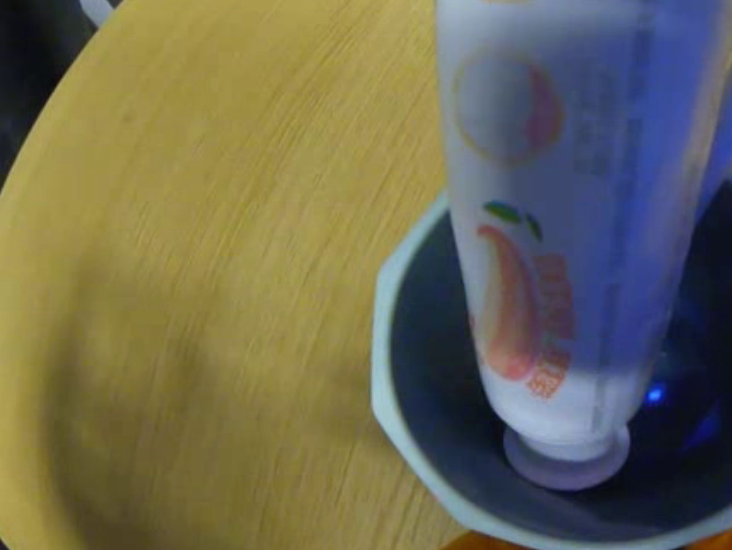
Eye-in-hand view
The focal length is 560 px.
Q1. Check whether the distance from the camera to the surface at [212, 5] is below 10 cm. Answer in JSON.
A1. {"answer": false}

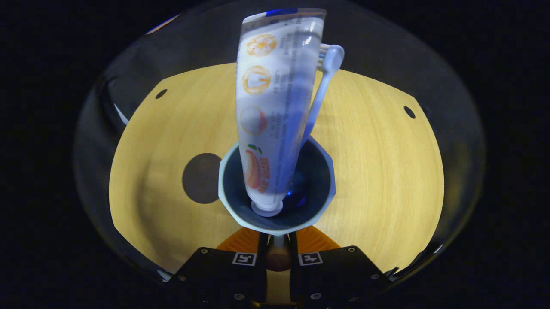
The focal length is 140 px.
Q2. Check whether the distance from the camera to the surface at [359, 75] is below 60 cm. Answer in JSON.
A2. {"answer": true}

